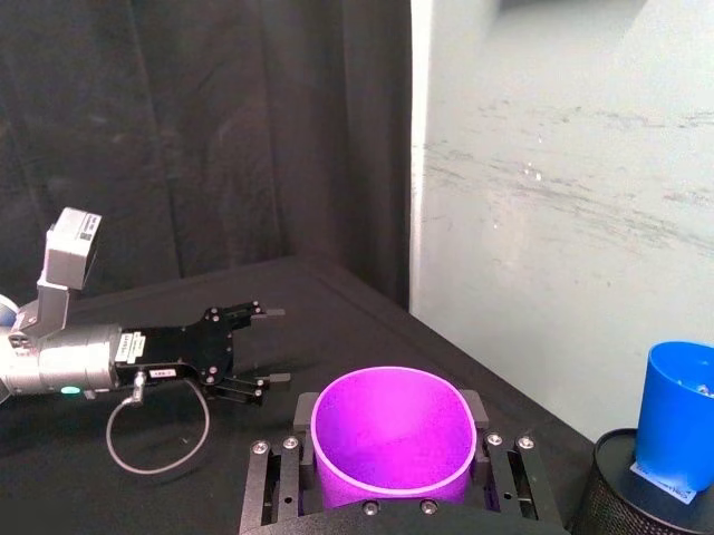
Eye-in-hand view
From where the picture was taken, the surface at [662, 124] is about 569 mm away.
Of the surface at [102, 31] and the surface at [423, 125], the more distant from the viewpoint is the surface at [423, 125].
The real-world distance between the surface at [102, 31] and the surface at [337, 240] is approximately 570 mm.
The distance from the surface at [423, 125] to the surface at [440, 227] is 238 mm.
Relative to the camera, the surface at [329, 176] sits at a depth of 937 mm.
